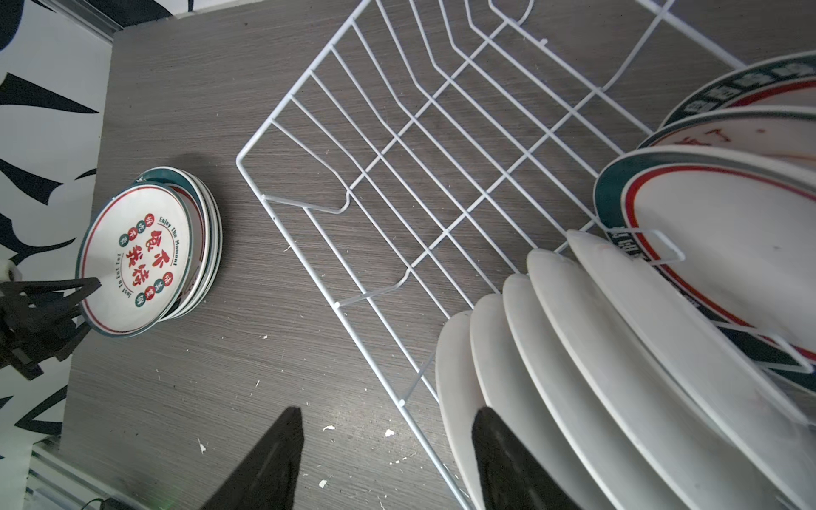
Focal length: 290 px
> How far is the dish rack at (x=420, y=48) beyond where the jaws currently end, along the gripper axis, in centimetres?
33.8 centimeters
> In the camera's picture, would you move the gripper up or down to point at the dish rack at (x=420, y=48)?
Up
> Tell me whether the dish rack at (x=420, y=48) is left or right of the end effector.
Right
